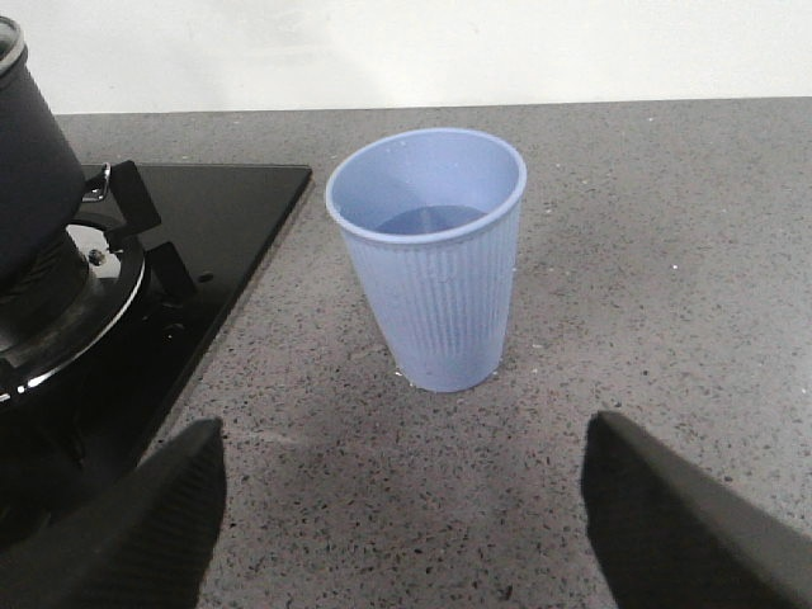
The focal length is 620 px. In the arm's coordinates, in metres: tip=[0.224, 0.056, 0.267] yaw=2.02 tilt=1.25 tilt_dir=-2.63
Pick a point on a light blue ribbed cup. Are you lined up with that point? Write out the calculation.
Light blue ribbed cup: pixel (424, 203)
Spot straight below the gripper: below the picture
Gap right in the picture ~ 0.000 m
Gap up in the picture ~ 0.171 m
Picture right, in the arm's axes = (cos(yaw), sin(yaw)) = (cos(2.02), sin(2.02)) = (-0.434, 0.901)
Picture up, in the arm's axes = (-sin(yaw), cos(yaw)) = (-0.901, -0.434)
Move = gap right * picture right + gap up * picture up = 0.000 * (-0.434, 0.901) + 0.171 * (-0.901, -0.434) = (-0.154, -0.074) m
Target = tip + move = (0.224, 0.056) + (-0.154, -0.074) = (0.070, -0.018) m
Distance to move = sqrt((-0.154)**2 + (-0.074)**2) = 0.171 m
Lined up (within 0.02 m)? 0.171 >= 0.02, so no
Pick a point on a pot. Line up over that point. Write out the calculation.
Pot: pixel (41, 170)
Spot straight below the gripper: below the picture
Gap right in the picture ~ -0.192 m
Gap up in the picture ~ 0.220 m
Picture right, in the arm's axes = (cos(yaw), sin(yaw)) = (cos(2.02), sin(2.02)) = (-0.434, 0.901)
Picture up, in the arm's axes = (-sin(yaw), cos(yaw)) = (-0.901, -0.434)
Move = gap right * picture right + gap up * picture up = -0.192 * (-0.434, 0.901) + 0.220 * (-0.901, -0.434) = (-0.115, -0.268) m
Target = tip + move = (0.224, 0.056) + (-0.115, -0.268) = (0.109, -0.212) m
Distance to move = sqrt((-0.115)**2 + (-0.268)**2) = 0.292 m
Lined up already (within 0.02 m)? 0.292 >= 0.02, so no
